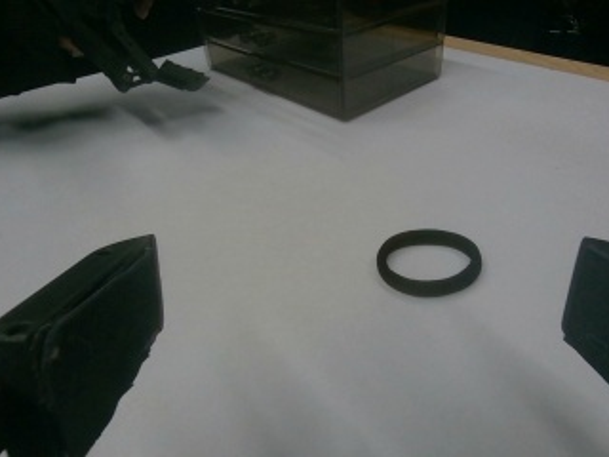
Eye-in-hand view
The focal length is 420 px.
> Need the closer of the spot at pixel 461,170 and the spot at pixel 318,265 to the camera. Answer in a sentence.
That would be the spot at pixel 318,265.
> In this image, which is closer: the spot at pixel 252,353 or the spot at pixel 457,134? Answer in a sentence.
The spot at pixel 252,353 is closer.
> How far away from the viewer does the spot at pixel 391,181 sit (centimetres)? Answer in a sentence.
That's 27.0 cm.
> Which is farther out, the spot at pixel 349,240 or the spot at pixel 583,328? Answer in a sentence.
My answer is the spot at pixel 349,240.
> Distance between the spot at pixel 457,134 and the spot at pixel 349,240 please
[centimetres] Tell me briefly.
Estimated: 14.5 cm.
